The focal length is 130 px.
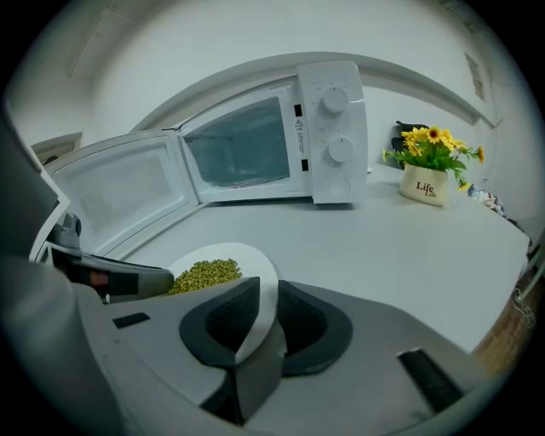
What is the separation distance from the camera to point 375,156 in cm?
75.7

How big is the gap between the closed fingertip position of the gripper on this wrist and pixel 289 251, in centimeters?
6.7

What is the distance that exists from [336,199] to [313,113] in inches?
5.95

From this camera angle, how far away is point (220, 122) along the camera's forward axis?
263 mm

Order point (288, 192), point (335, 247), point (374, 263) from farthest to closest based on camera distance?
point (288, 192) → point (335, 247) → point (374, 263)

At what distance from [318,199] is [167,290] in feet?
0.870

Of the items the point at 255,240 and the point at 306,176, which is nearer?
the point at 255,240

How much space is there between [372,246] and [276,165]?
457 millimetres

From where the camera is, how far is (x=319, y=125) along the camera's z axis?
0.553ft

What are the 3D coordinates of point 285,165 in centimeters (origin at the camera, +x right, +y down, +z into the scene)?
(6.1, -20.4, 49.0)

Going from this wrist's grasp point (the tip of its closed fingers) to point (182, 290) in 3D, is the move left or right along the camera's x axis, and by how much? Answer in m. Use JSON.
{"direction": "left", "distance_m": 0.099}

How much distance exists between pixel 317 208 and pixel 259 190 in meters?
0.139

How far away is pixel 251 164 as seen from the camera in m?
0.536

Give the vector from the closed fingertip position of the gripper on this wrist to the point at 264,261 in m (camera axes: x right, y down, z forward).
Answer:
(0.000, -0.004, 0.032)

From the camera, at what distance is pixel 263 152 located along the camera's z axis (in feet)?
1.629

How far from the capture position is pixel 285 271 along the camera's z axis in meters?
0.138

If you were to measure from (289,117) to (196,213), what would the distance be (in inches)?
13.68

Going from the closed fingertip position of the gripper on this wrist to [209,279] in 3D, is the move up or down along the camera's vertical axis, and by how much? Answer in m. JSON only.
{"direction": "down", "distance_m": 0.021}

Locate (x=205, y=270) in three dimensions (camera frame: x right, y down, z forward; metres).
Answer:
(-0.079, 0.066, 0.141)

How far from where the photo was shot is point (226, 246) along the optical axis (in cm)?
15.9

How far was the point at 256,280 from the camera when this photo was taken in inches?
3.94

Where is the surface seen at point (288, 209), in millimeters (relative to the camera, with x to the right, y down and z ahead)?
(38, -15, 271)

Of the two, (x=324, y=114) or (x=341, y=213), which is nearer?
(x=324, y=114)

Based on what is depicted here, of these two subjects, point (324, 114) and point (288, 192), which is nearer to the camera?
point (324, 114)

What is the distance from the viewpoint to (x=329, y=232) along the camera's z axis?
0.181 metres

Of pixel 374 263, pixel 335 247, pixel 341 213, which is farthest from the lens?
pixel 341 213

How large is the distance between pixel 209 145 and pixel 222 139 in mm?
87
